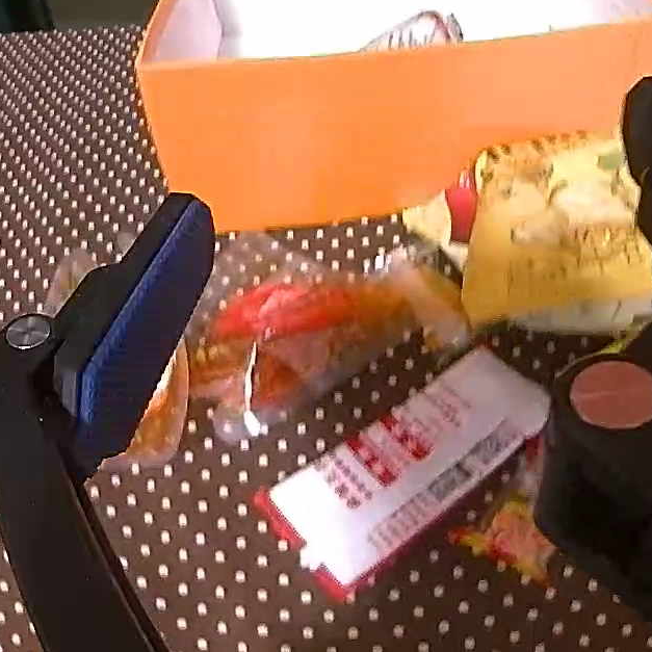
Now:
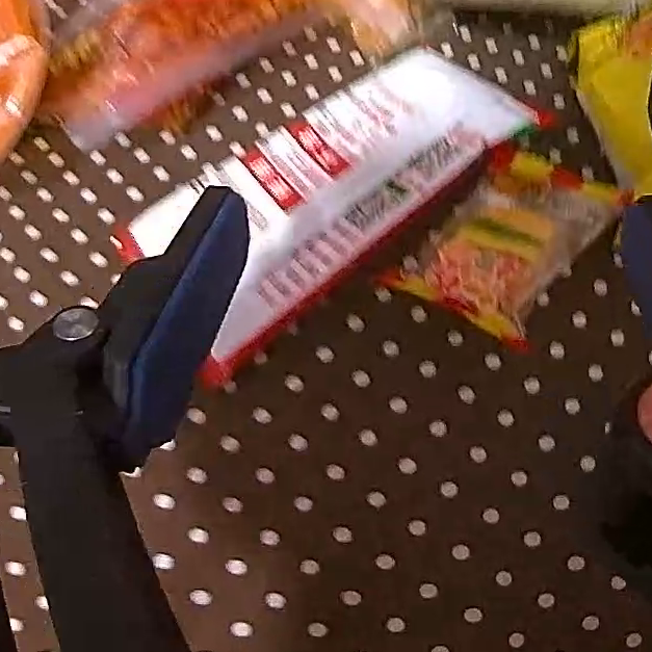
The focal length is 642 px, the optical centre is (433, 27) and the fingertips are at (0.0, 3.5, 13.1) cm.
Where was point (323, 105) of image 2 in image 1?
[405, 402]
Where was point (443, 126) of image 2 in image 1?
[495, 422]
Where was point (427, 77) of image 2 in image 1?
[483, 379]
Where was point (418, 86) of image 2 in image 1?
[476, 388]
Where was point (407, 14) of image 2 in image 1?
[465, 320]
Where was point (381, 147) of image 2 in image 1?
[450, 437]
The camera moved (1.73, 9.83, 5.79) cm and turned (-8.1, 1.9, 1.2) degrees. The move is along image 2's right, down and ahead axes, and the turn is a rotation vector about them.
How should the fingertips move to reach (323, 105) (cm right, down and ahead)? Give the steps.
Match in image 1: (405, 402)
Lens distortion: too large to triangulate
Estimated depth ≈ 19.9 cm
Right of the camera = (x − centre x) × depth / focal length = (323 − 433) × 19.9 / 642 = -3.4 cm
Down from the camera = (y − centre y) × depth / focal length = (105 − 27) × 19.9 / 642 = 2.4 cm
From the fingertips = (right, down, depth) − fingertips = (-3.4, 2.4, 19.9) − (0.0, 3.5, 13.1) = (-3.4, -1.1, 6.8) cm
Between the fingers? no
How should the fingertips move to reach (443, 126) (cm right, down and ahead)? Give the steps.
Match in image 1: (495, 422)
Lens distortion: too large to triangulate
Estimated depth ≈ 19.0 cm
Right of the camera = (x − centre x) × depth / focal length = (443 − 433) × 19.0 / 642 = 0.3 cm
Down from the camera = (y − centre y) × depth / focal length = (126 − 27) × 19.0 / 642 = 2.9 cm
From the fingertips = (right, down, depth) − fingertips = (0.3, 2.9, 19.0) − (0.0, 3.5, 13.1) = (0.3, -0.6, 5.9) cm
Between the fingers? no
